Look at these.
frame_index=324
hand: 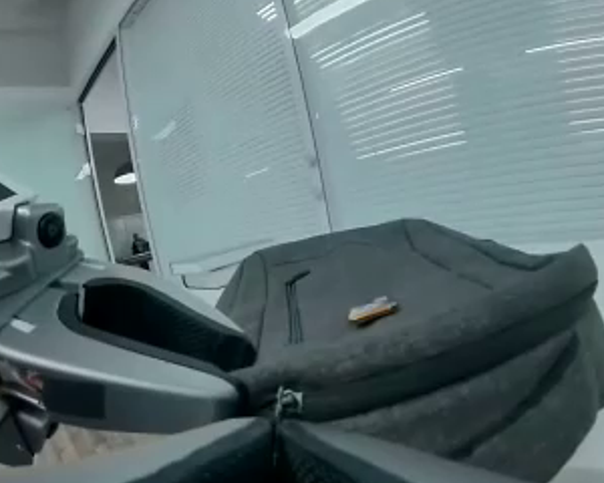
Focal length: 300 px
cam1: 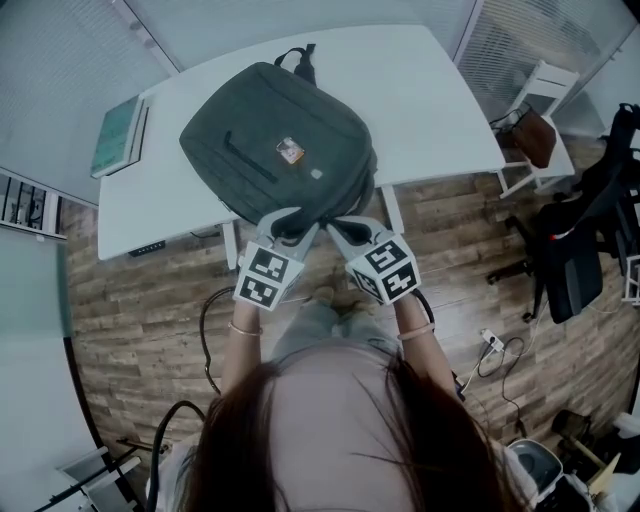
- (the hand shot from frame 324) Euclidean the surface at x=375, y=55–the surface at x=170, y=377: 85 cm.
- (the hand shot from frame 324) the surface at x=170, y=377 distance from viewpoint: 10 cm.
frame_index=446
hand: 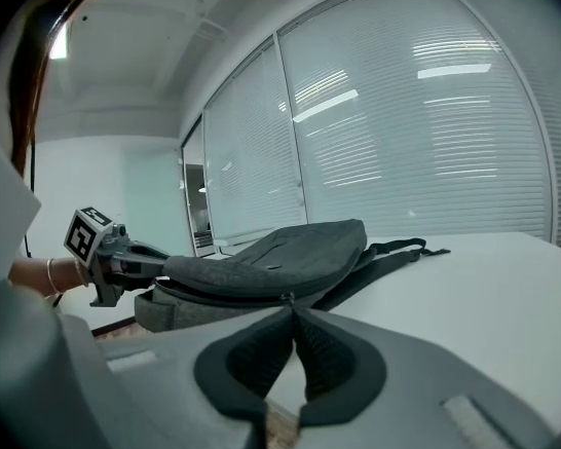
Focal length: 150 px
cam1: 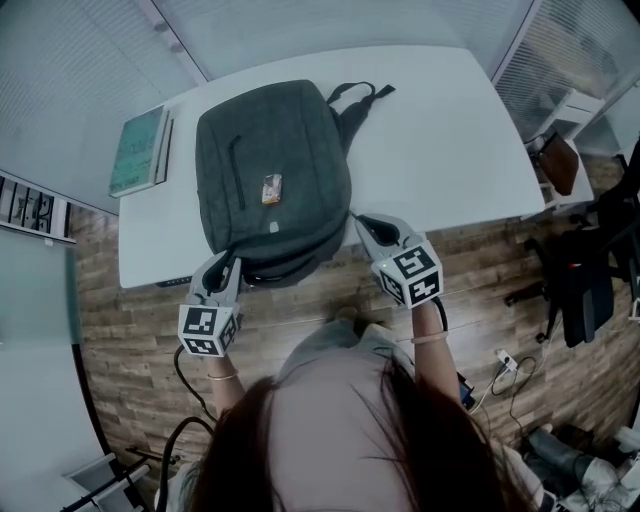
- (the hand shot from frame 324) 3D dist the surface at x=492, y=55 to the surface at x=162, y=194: 141 cm.
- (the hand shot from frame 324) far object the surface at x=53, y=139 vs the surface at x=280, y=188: The surface at x=53, y=139.
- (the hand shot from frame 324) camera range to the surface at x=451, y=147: 66 cm.
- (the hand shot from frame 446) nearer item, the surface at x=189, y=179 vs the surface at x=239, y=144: The surface at x=239, y=144.
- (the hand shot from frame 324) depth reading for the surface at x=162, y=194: 143 cm.
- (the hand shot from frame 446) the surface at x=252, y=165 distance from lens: 101 cm.
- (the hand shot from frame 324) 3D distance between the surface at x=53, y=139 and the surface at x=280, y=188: 210 cm.
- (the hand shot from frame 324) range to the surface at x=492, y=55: 57 cm.
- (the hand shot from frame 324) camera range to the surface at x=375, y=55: 72 cm.
